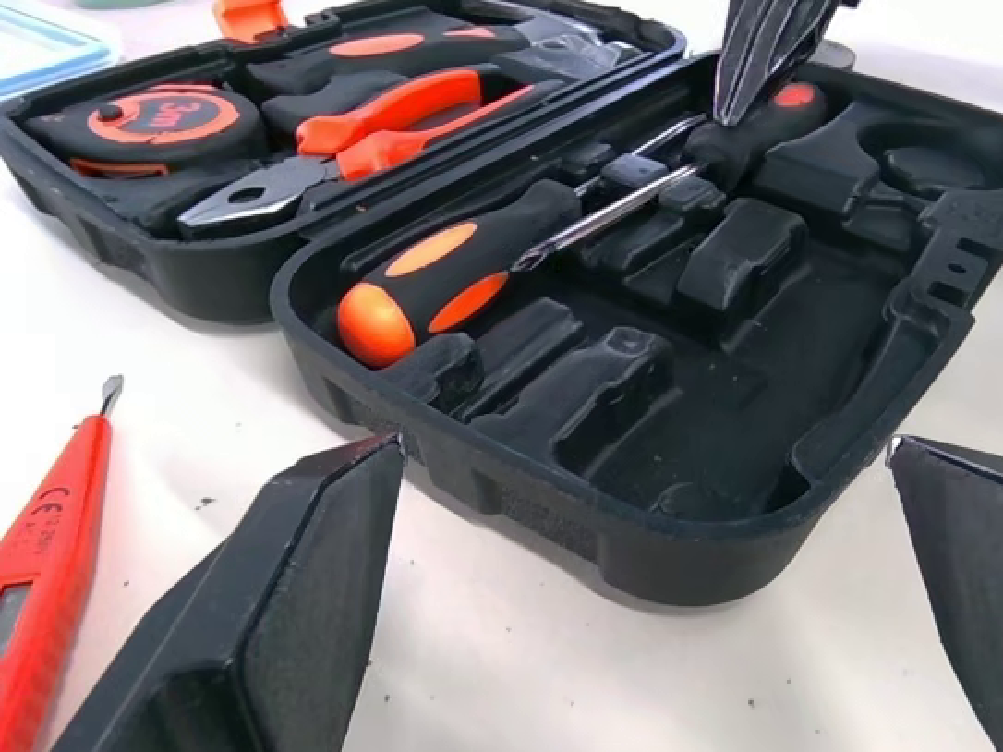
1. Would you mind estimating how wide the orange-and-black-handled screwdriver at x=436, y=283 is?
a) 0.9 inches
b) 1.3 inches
a)
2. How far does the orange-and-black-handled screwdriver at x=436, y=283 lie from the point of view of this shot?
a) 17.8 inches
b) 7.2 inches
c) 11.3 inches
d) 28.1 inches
b)
